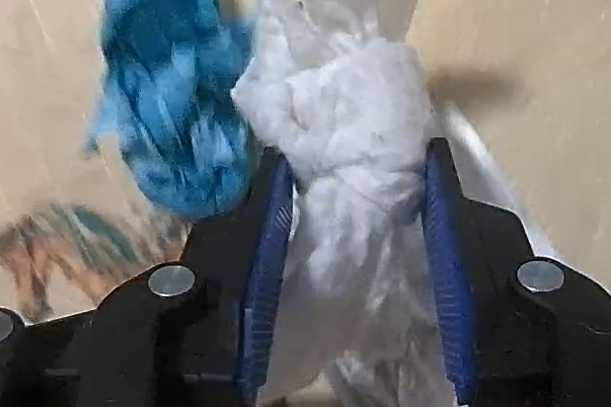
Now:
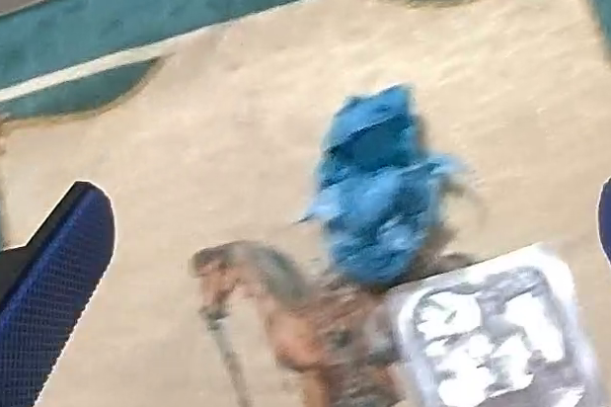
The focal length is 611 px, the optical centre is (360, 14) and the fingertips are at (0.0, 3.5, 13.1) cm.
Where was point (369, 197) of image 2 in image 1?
[164, 96]
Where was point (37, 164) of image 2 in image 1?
out of view
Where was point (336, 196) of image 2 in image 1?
[118, 106]
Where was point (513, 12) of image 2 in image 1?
out of view
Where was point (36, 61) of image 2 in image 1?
out of view
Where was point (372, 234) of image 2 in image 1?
[186, 148]
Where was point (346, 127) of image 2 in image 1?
[115, 11]
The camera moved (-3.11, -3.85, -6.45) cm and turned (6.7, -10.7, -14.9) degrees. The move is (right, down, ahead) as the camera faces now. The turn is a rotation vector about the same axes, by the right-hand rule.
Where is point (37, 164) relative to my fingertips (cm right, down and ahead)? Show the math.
Match in image 1: out of view, so can't triangulate
Depth ~ 25.2 cm
Right of the camera ~ -15.2 cm
Down from the camera ~ 7.0 cm
Offset = (right, down, depth) - fingertips = (-15.2, 7.0, 25.2) - (0.0, 3.5, 13.1) = (-15.2, 3.5, 12.1) cm
Would closing now pinch that exact spot? no
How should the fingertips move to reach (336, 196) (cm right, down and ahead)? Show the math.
Match in image 1: (118, 106)
Lens distortion: too large to triangulate
Depth ~ 21.5 cm
Right of the camera ~ -0.9 cm
Down from the camera ~ 6.6 cm
Offset = (right, down, depth) - fingertips = (-0.9, 6.6, 21.5) - (0.0, 3.5, 13.1) = (-0.9, 3.1, 8.4) cm
Would closing now pinch that exact spot? no
